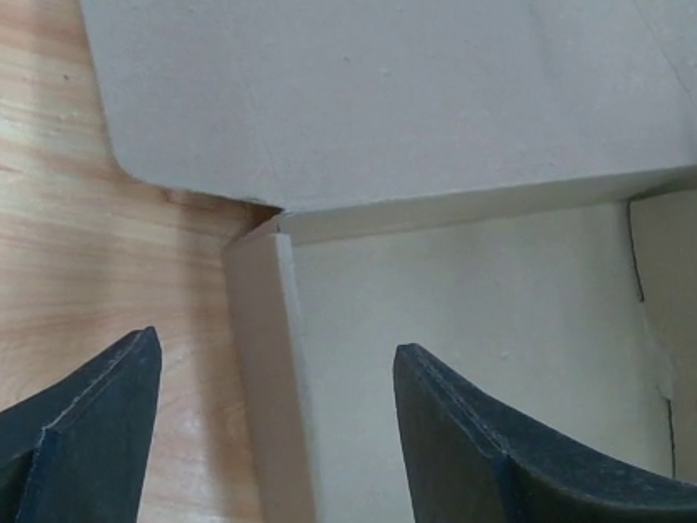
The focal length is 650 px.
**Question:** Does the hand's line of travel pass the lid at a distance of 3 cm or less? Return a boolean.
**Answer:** false

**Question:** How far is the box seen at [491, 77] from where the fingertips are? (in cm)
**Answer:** approximately 22.1 cm

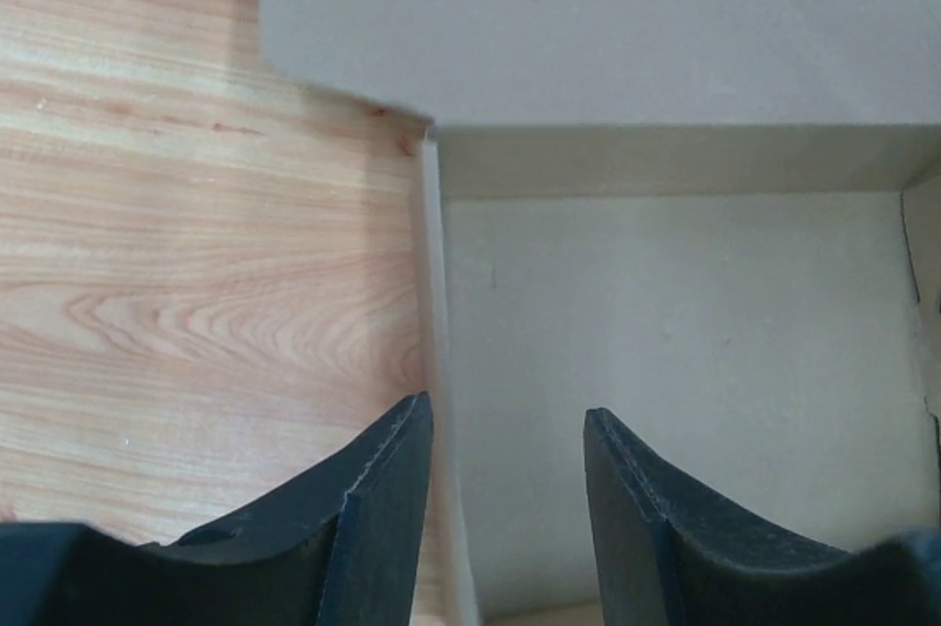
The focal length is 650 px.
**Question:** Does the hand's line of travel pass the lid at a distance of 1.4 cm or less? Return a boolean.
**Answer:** false

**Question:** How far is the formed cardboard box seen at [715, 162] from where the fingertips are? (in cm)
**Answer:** approximately 19.6 cm

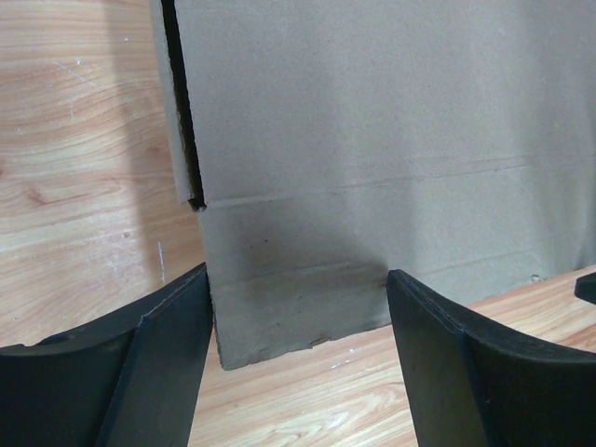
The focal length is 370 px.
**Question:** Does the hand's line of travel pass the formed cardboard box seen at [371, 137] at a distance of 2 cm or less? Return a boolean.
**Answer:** false

